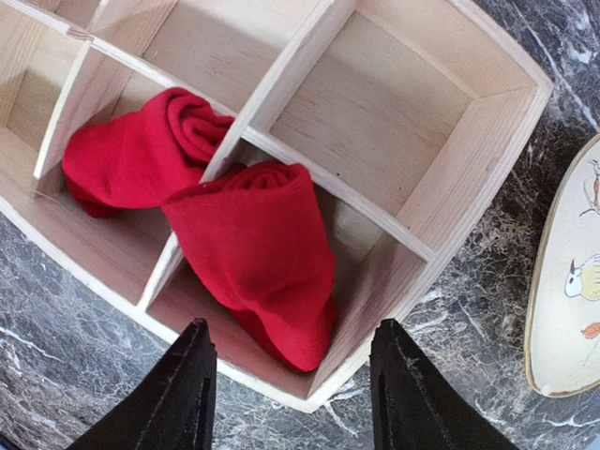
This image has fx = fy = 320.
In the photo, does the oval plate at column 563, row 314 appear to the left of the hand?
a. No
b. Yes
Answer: a. No
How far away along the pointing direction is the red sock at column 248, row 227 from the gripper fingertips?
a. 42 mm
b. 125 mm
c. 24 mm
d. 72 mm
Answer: c. 24 mm
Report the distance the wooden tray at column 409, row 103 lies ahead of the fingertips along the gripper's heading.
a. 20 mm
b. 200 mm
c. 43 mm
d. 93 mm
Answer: d. 93 mm
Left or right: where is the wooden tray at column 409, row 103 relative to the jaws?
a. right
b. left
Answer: a. right
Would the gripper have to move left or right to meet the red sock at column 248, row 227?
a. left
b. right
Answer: a. left
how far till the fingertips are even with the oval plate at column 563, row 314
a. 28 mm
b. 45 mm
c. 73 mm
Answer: b. 45 mm
